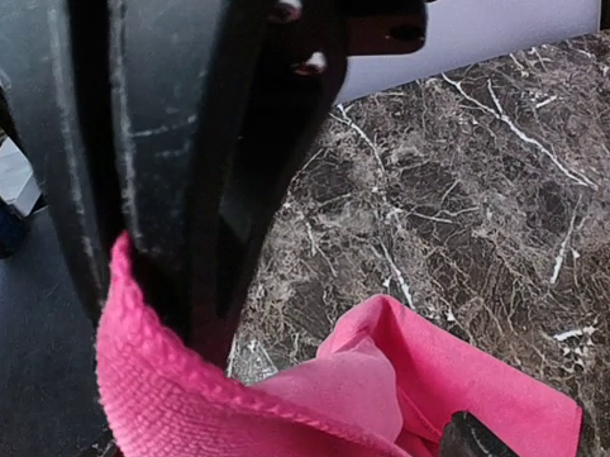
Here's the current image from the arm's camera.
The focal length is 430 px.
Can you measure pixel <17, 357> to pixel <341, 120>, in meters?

About 0.554 m.

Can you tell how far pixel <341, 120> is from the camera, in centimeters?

About 58.4 cm.

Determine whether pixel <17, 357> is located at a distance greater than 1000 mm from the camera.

no

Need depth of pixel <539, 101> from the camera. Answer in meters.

Approximately 0.495 m.

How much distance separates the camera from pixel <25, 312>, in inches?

Maybe 20.9 in.

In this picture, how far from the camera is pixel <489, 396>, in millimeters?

Roughly 293 mm.

